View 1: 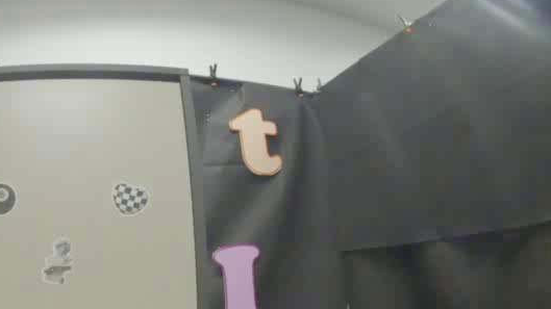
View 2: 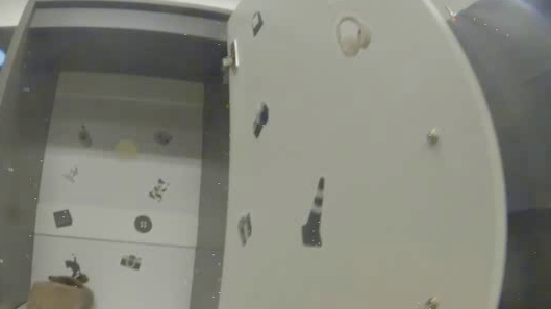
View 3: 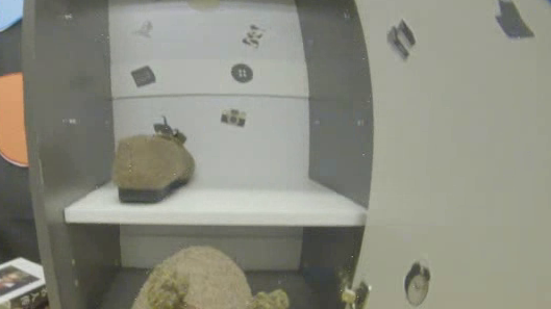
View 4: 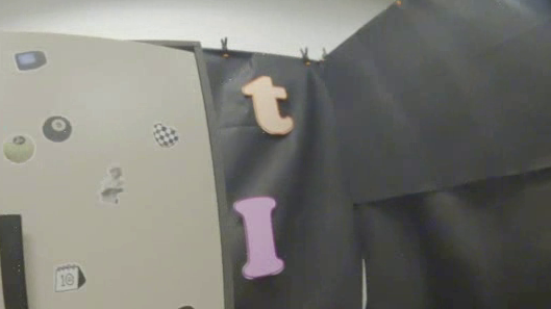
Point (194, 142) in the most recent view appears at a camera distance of 21.6 in.
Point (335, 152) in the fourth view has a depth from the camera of 56.9 in.
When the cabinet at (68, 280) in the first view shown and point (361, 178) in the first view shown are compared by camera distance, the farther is point (361, 178) in the first view shown.
